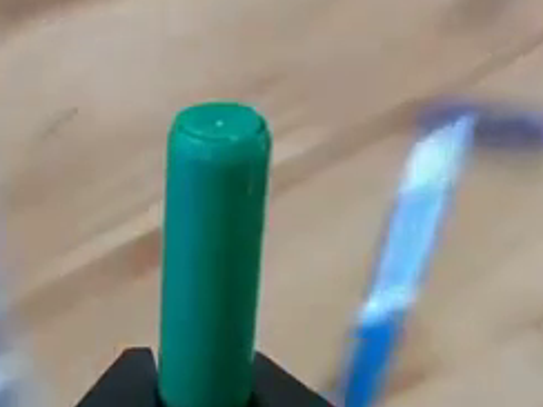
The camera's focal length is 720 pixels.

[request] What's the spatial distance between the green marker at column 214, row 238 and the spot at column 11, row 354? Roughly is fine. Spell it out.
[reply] eight inches
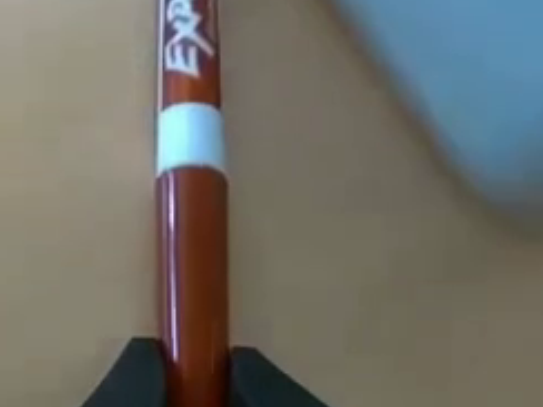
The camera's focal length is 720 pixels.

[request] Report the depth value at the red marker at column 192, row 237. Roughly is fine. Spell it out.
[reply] four inches
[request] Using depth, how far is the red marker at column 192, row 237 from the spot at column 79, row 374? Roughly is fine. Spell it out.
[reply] one inch
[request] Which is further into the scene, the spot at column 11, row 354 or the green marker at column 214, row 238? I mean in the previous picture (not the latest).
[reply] the spot at column 11, row 354
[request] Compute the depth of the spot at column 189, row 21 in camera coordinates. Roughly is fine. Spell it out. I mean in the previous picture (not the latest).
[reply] eleven inches
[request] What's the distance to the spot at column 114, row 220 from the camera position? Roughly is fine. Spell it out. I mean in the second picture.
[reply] four inches
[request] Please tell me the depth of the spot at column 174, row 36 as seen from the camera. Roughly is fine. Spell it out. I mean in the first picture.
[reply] eleven inches
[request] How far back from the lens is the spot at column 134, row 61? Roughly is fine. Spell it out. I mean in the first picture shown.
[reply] eleven inches
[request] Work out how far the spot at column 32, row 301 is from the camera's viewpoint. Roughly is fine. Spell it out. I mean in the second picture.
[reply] four inches
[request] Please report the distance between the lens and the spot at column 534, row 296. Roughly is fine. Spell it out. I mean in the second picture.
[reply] five inches
